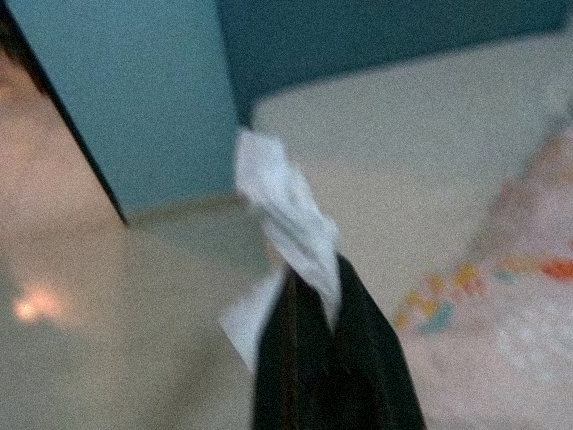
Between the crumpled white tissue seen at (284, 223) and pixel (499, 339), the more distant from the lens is pixel (499, 339).
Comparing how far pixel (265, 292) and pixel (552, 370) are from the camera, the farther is pixel (552, 370).
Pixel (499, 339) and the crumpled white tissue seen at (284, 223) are twenty-two centimetres apart.
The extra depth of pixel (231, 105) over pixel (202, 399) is nineteen centimetres.
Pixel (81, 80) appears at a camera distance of ninety centimetres.
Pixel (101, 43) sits eighty-five centimetres from the camera.
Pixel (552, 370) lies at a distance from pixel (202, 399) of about seventy-nine centimetres.
